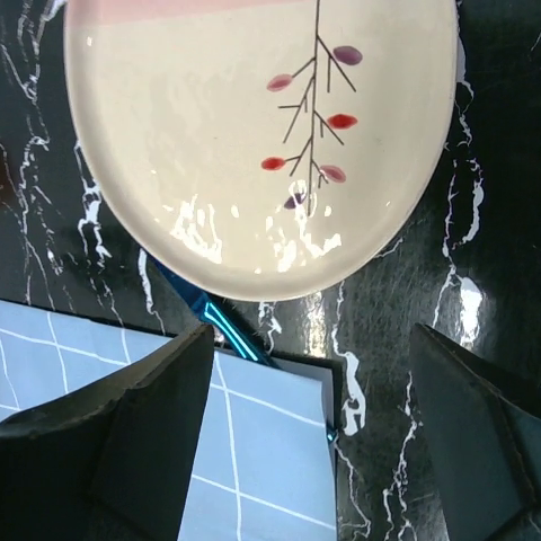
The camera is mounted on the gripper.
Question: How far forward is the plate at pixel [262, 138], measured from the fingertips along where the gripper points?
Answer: 4.2 in

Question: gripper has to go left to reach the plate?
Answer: yes

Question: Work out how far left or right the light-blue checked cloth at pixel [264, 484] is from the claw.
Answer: 1.3 in to the left

